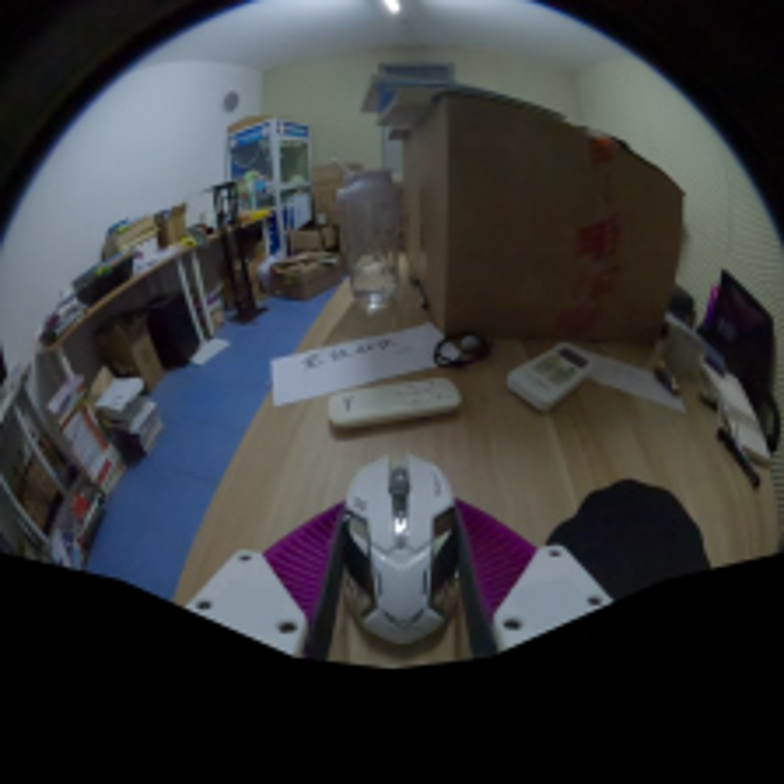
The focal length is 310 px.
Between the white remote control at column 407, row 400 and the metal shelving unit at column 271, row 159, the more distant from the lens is the metal shelving unit.
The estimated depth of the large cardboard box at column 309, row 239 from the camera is 269.5 cm.
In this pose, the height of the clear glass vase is 20.0 cm.
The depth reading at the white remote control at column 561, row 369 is 29.9 cm.
